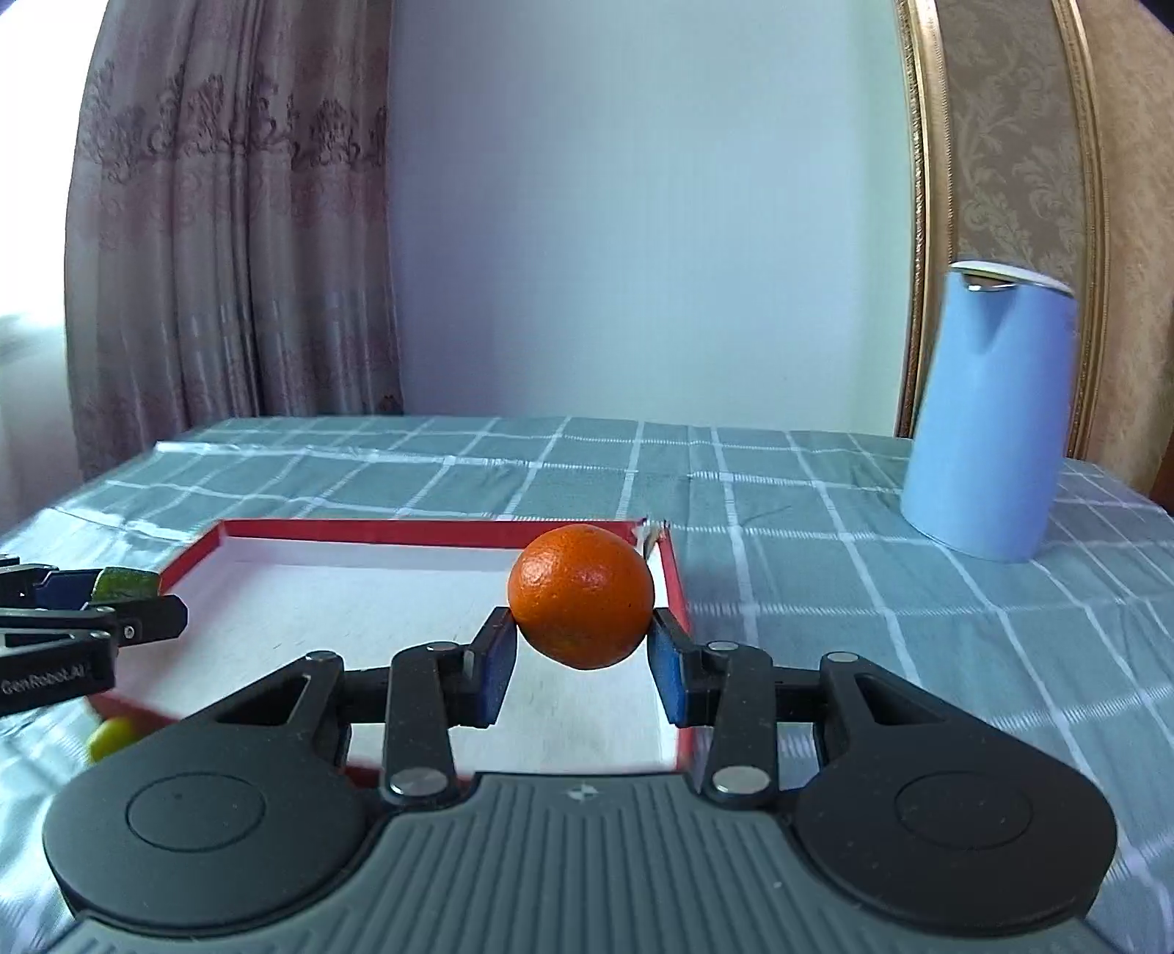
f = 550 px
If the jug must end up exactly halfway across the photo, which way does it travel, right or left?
left

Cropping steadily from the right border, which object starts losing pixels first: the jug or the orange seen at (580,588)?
the jug

